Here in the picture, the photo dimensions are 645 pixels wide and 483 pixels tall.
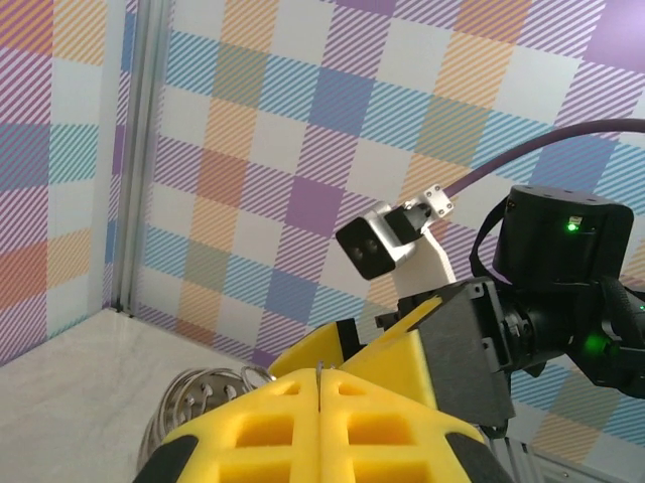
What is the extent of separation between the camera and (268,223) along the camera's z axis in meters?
0.711

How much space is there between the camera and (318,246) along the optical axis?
0.698 m

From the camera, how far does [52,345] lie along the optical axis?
630mm

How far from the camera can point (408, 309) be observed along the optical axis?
23.6 cm

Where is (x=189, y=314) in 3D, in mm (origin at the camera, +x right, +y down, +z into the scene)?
(-258, 146, 804)

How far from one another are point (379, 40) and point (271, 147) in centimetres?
23.6

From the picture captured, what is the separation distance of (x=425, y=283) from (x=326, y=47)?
1.595 feet

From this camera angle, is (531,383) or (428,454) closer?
(428,454)

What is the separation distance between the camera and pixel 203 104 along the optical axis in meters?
0.681

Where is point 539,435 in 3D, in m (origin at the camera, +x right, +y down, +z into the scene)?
(0.388, 0.335, 0.681)

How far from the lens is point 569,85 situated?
543mm

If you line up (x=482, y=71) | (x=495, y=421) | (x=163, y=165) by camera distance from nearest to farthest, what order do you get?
1. (x=495, y=421)
2. (x=482, y=71)
3. (x=163, y=165)

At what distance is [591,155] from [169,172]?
2.249 ft

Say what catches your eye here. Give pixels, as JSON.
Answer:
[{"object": "keyring", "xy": [191, 395]}]

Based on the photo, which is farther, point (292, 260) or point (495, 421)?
point (292, 260)

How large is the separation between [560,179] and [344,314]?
407mm

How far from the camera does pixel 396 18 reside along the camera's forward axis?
0.572m

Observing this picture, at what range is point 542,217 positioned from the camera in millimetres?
239
